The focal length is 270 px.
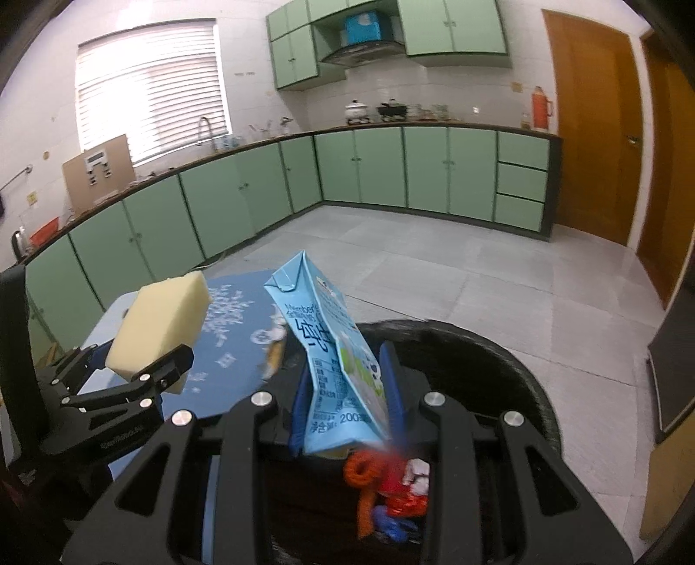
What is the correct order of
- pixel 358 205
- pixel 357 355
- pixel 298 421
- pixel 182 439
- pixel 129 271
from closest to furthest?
pixel 182 439, pixel 298 421, pixel 357 355, pixel 129 271, pixel 358 205

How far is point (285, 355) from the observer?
0.40m

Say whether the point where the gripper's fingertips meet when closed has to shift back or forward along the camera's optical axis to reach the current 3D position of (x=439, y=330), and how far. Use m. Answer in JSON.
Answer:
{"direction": "forward", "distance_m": 0.190}

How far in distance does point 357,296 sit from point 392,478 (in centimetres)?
98.4

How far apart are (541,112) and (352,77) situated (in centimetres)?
188.6

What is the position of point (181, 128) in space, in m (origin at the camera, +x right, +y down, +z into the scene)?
(-1.447, -1.341, 1.668)

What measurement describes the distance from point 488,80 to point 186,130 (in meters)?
2.61

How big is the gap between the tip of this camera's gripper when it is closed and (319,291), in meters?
0.04

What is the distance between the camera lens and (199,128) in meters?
1.80

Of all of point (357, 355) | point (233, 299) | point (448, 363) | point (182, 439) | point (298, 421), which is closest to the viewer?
point (182, 439)

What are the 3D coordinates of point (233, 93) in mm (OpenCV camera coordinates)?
(-1119, -1847, 1911)

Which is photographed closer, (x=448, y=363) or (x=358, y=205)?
(x=448, y=363)

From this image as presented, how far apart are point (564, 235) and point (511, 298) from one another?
113.2 cm

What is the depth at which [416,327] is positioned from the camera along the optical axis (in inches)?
13.06

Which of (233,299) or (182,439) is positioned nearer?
(182,439)

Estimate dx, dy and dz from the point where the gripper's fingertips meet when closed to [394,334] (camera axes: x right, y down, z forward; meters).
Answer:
(0.057, 0.028, 0.203)

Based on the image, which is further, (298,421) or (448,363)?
(448,363)

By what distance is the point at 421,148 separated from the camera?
1.75 m

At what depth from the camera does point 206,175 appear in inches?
61.53

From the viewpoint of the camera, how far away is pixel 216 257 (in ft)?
6.08

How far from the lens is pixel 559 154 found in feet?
3.77

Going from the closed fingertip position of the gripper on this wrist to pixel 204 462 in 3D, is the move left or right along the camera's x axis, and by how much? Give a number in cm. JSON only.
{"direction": "left", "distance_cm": 4.6}

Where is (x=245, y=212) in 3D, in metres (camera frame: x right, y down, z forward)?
(-0.808, -0.559, 1.925)

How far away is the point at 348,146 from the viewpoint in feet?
6.91

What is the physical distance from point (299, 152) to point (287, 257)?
111.1cm

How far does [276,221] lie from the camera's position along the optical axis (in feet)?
7.24

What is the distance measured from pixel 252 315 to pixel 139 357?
0.961 feet
